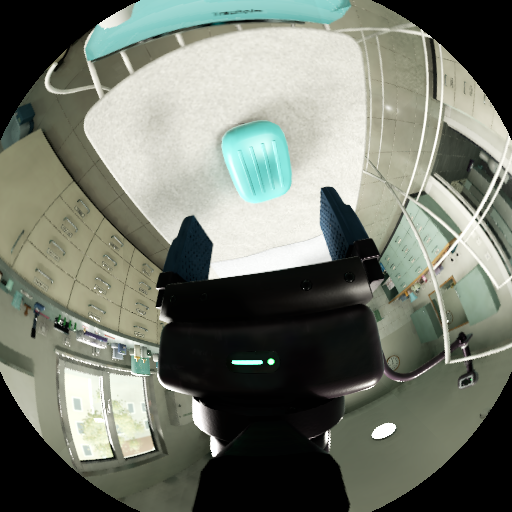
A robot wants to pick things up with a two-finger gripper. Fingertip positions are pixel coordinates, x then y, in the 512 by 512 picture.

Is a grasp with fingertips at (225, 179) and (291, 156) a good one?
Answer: Yes

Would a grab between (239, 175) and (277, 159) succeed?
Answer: No

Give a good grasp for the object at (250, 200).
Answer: [[220, 171], [290, 149]]

